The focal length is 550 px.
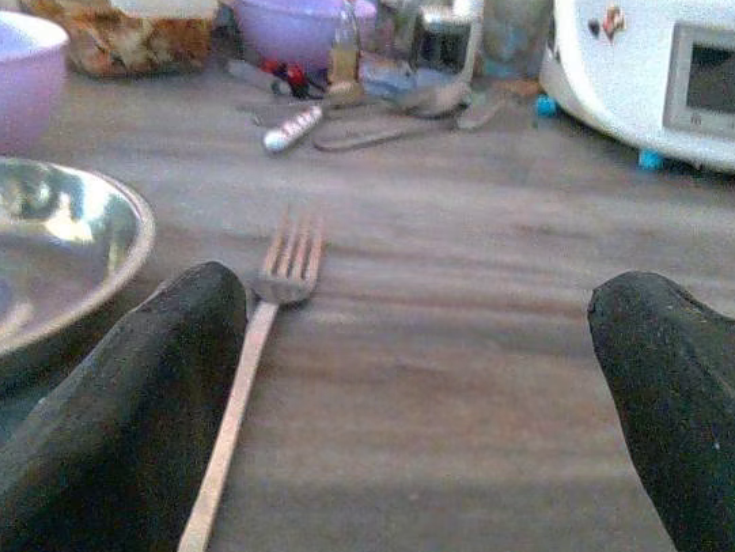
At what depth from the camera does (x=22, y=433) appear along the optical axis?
0.191ft

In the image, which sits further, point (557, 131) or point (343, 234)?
point (557, 131)

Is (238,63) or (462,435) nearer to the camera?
(462,435)

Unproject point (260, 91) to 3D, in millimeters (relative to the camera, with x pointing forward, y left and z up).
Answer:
(440, 87, 149)

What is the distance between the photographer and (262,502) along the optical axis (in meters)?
0.136

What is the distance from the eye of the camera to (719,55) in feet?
1.250

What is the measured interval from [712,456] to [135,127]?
1.168ft

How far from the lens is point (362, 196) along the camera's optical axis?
29.6 cm

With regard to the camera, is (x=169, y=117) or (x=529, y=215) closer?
(x=529, y=215)

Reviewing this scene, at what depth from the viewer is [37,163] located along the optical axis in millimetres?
212

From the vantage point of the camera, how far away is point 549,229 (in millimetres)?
288

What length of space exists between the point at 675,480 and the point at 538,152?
355 mm

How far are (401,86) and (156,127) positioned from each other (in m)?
0.223

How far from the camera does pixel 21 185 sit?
21.0 cm

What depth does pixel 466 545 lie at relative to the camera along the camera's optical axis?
13.3cm

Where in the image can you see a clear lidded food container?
(118,23)

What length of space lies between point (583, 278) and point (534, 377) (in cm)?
8.0

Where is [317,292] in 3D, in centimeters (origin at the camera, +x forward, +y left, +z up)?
(21.4, 1.9, -0.6)
